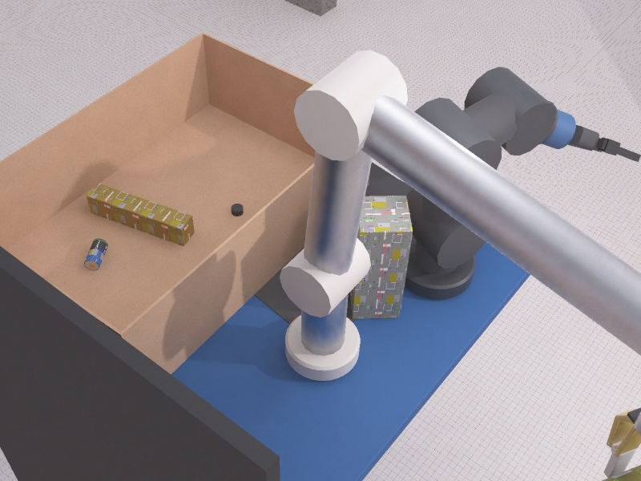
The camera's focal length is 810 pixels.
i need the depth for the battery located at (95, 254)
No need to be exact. 1.3 metres.
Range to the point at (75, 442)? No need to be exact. 1.2 metres.
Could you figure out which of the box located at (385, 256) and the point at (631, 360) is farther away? The point at (631, 360).
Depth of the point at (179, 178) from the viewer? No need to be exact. 1.5 metres.
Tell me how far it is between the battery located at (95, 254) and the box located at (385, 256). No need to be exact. 0.5 metres.
